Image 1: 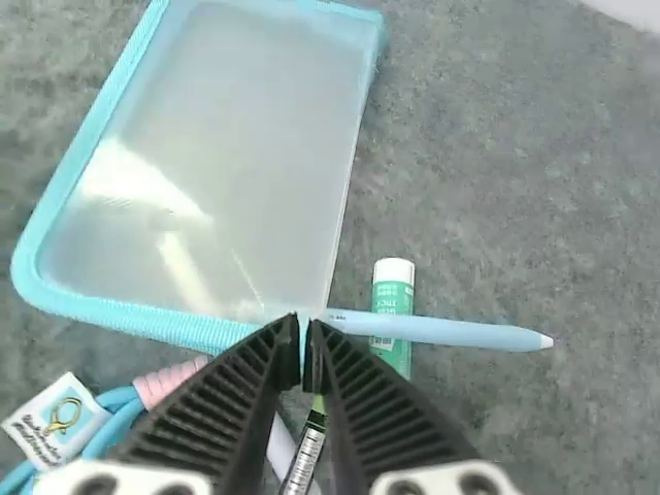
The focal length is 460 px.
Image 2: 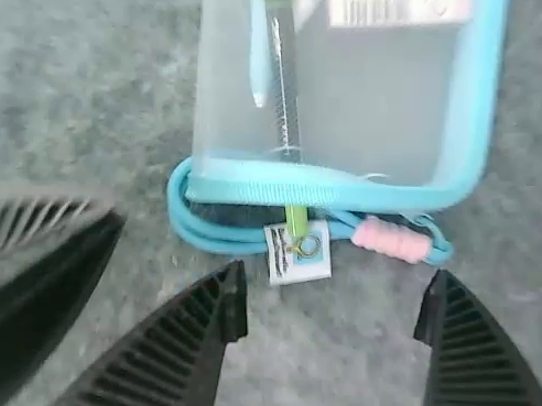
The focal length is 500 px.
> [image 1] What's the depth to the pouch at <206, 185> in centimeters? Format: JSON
{"estimate_cm": 22.9}
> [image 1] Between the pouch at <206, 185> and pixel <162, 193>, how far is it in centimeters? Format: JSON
{"estimate_cm": 2.1}
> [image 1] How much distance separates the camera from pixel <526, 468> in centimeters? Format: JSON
{"estimate_cm": 21.1}
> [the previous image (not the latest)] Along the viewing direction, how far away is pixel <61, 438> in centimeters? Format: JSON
{"estimate_cm": 17.9}
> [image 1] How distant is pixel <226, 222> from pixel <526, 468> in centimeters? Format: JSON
{"estimate_cm": 17.9}
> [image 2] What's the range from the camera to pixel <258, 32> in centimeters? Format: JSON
{"estimate_cm": 22.5}
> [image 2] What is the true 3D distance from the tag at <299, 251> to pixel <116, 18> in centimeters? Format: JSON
{"estimate_cm": 13.4}
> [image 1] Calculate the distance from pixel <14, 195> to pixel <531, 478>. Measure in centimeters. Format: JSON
{"estimate_cm": 26.4}
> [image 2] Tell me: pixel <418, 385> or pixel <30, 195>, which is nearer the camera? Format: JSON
{"estimate": "pixel <30, 195>"}
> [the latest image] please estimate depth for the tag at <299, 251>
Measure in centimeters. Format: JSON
{"estimate_cm": 23.9}
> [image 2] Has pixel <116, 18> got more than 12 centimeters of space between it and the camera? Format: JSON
{"estimate": true}
